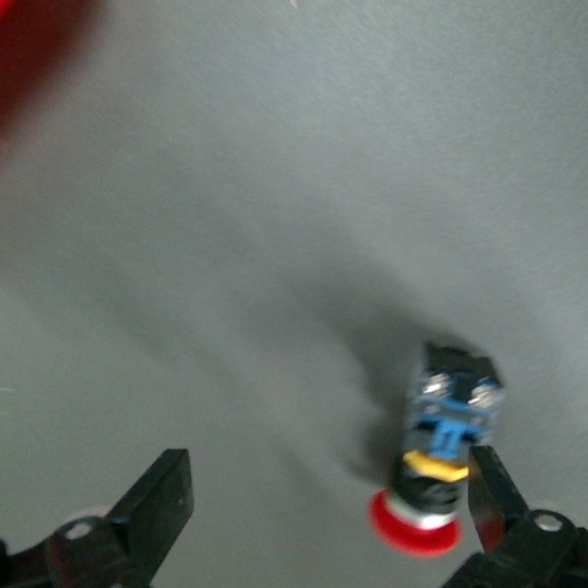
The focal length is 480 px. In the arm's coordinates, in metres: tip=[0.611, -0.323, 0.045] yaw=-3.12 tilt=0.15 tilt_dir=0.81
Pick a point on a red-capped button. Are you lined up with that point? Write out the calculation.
Red-capped button: pixel (437, 472)
Where the gripper would land: (352, 410)
Error right in the picture ~ 0.037 m
Error up in the picture ~ -0.008 m
Picture right, in the arm's axes = (cos(yaw), sin(yaw)) = (cos(-3.12), sin(-3.12)) = (-1.000, -0.022)
Picture up, in the arm's axes = (-sin(yaw), cos(yaw)) = (0.022, -1.000)
Move = error right * picture right + error up * picture up = 0.037 * (-1.000, -0.022) + (-0.008) * (0.022, -1.000) = (-0.037, 0.007) m
Goal = tip + move = (0.611, -0.323) + (-0.037, 0.007) = (0.574, -0.316) m
Distance to move = sqrt((-0.037)**2 + 0.007**2) = 0.038 m
Lined up (within 0.02 m)? 0.038 >= 0.02, so no
